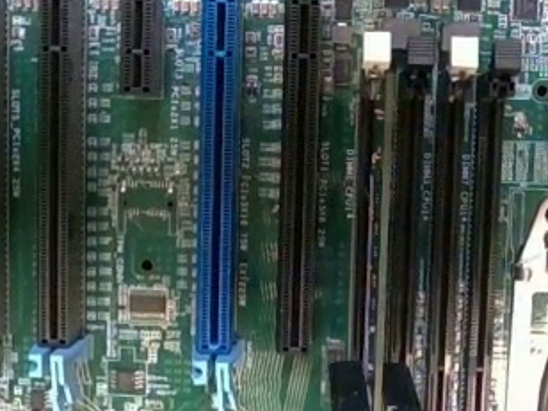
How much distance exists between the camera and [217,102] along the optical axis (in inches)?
6.94

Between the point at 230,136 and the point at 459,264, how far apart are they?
68 millimetres

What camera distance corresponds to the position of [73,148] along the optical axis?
18.4cm

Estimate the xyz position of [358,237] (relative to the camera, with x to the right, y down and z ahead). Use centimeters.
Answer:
(2.2, 0.8, 18.4)

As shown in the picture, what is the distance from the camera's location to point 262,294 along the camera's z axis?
188 mm

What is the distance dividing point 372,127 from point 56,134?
8.1 centimetres

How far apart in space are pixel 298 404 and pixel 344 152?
6.9 centimetres

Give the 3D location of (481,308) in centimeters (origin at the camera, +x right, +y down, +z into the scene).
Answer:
(5.5, 2.7, 18.2)

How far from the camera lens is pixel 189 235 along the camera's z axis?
0.188 m

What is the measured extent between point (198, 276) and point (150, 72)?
0.174 ft

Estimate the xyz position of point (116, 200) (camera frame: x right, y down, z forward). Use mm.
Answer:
(-41, -2, 188)

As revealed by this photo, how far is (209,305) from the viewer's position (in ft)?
0.589

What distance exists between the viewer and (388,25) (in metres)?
0.178

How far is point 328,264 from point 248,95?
4.9 centimetres

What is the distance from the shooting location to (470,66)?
16.0 centimetres

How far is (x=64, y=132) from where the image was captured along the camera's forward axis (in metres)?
0.181

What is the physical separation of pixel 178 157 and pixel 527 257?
0.096m

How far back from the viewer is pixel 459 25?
0.568 feet
